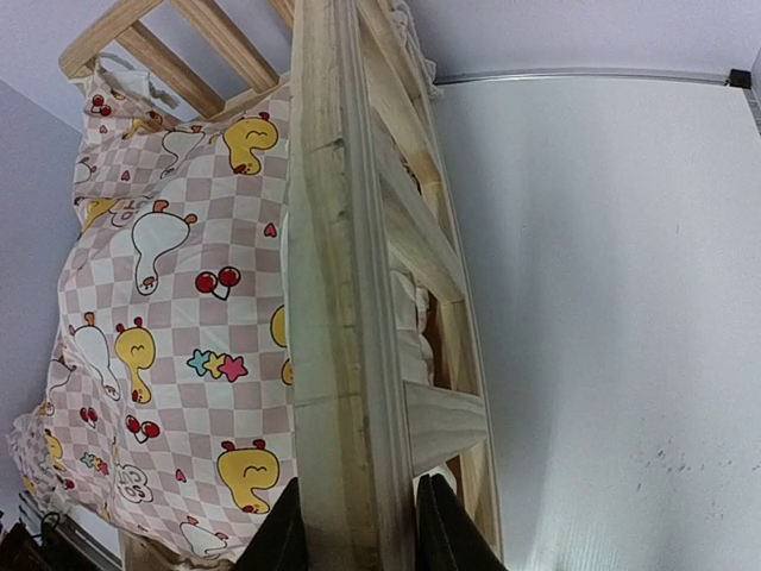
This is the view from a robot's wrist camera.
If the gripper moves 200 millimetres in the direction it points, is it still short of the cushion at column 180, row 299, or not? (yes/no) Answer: no
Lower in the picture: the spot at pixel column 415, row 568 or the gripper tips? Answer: the spot at pixel column 415, row 568
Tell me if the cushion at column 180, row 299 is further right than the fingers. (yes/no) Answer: no
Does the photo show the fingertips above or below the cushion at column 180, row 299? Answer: below
